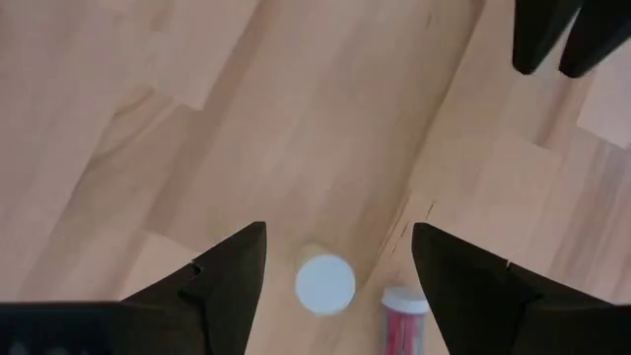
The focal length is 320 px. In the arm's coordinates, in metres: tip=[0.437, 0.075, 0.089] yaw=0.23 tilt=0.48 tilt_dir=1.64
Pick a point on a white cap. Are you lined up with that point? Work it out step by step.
White cap: pixel (325, 284)
Spot straight below the gripper: (318, 223)
Error right in the picture: about -0.003 m
Error up in the picture: about -0.023 m
Picture right, in the arm's axes = (cos(yaw), sin(yaw)) = (cos(0.23), sin(0.23)) = (0.974, 0.228)
Picture up, in the arm's axes = (-sin(yaw), cos(yaw)) = (-0.228, 0.974)
Move = error right * picture right + error up * picture up = -0.003 * (0.974, 0.228) + (-0.023) * (-0.228, 0.974) = (0.002, -0.023) m
New position = tip + move = (0.437, 0.075) + (0.002, -0.023) = (0.439, 0.052) m
Length of the move = sqrt(0.002^2 + (-0.023)^2) = 0.023 m
Lined up (within 0.02 m)? 0.023 >= 0.02, so no
